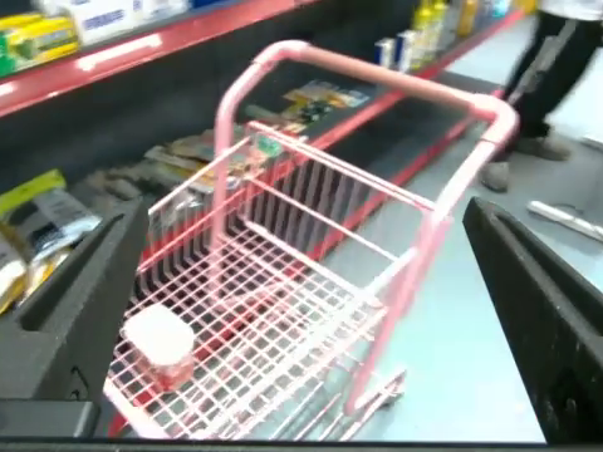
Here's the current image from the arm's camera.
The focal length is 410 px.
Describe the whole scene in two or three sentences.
A pink-framed wire cart holding a small white-topped container stands in an aisle with a pale floor. Beside it are dark shelves with red edges, stocked with colourful packages, and a person's legs in dark trousers are visible at the top right. Dark gripper fingers show at the left and right edges of the view.

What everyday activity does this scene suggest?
Shopping in a store

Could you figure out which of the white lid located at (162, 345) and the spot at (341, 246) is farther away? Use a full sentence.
In terms of distance to the camera, between the white lid located at (162, 345) and the spot at (341, 246) the larger belongs to the spot at (341, 246).

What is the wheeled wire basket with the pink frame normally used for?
Carrying goods while shopping

